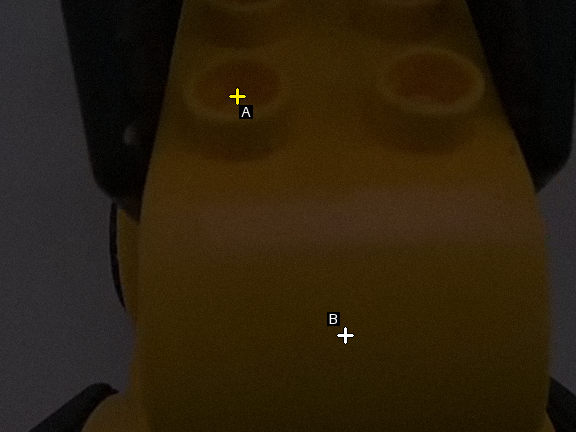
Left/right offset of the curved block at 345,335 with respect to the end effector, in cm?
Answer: 0.2 cm right
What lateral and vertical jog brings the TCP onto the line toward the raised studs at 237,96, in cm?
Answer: 0.8 cm left, 5.4 cm up
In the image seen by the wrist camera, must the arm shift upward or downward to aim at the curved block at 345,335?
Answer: up
